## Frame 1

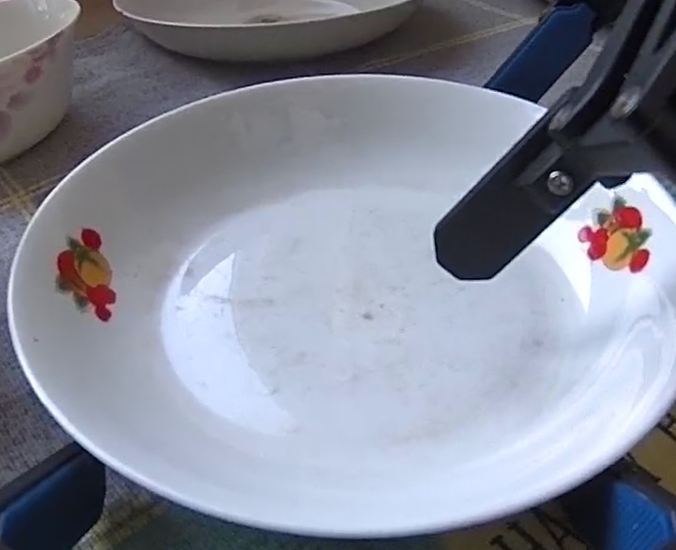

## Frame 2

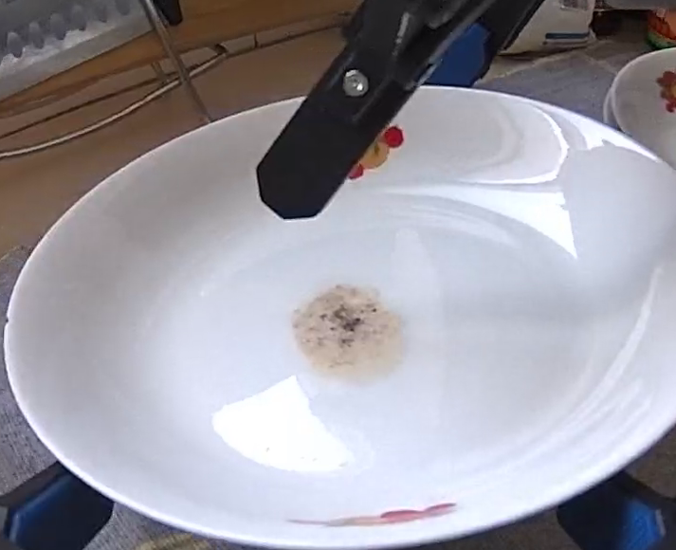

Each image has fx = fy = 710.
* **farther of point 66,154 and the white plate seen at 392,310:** point 66,154
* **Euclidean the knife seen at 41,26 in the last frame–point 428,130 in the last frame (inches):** 6.5
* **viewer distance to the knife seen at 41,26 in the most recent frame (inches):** 10.2
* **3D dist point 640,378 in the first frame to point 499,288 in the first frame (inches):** 2.4
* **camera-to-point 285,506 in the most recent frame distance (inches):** 5.1
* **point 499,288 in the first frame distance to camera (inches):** 7.8
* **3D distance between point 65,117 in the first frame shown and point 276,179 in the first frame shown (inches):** 5.3
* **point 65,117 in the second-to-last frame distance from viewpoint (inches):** 12.1
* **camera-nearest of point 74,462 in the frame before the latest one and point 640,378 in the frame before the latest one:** point 74,462 in the frame before the latest one
